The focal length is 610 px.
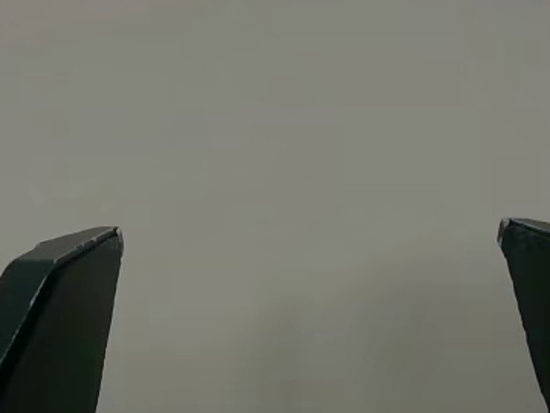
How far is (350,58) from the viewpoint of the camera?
0.316 metres

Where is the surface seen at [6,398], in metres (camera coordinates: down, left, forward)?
(0.019, 0.027, 0.059)

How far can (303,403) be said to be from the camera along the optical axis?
0.552 feet

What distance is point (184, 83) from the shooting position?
1.084ft

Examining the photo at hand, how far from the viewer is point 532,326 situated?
9.6cm

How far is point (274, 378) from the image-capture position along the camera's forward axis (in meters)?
0.174

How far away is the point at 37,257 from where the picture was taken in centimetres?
7.6

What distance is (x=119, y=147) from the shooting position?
11.67 inches

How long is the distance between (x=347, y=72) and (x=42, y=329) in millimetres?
261

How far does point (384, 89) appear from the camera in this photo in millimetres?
290

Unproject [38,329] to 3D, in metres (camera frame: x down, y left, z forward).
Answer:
(0.014, 0.026, 0.066)

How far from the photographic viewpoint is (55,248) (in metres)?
0.084

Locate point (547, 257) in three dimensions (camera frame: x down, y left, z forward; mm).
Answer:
(7, -40, 90)
